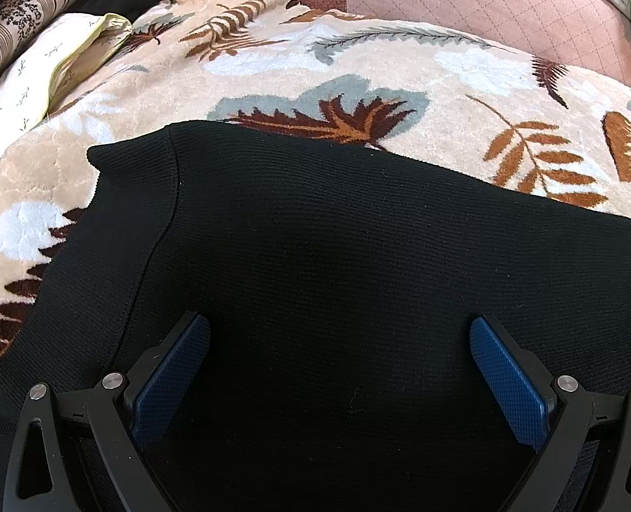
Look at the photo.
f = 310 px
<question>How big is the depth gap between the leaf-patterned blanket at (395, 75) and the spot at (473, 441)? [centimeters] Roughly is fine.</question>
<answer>12 cm</answer>
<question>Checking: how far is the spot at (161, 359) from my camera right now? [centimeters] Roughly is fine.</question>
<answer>8 cm</answer>
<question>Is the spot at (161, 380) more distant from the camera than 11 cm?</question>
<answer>No</answer>
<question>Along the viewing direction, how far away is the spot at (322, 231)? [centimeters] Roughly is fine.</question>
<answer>11 cm</answer>
